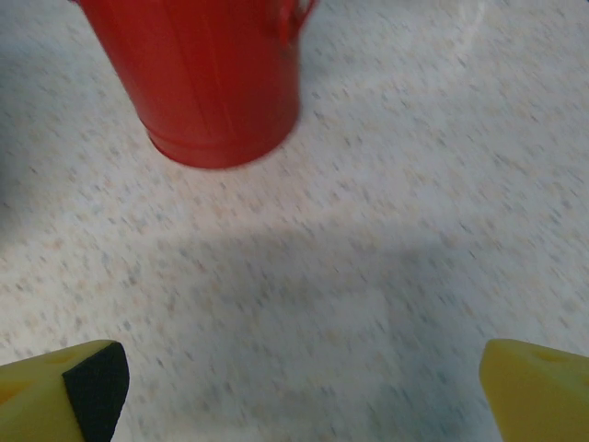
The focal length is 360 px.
<question>Exercise: find the lateral displacement from the fingertips to the red plastic bucket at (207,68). Use centimeters.</question>
<answer>left: 3.5</answer>
<question>How far forward must the end effector still travel before its fingertips draw even with the red plastic bucket? Use centimeters. Just the number.</question>
<answer>8.1</answer>
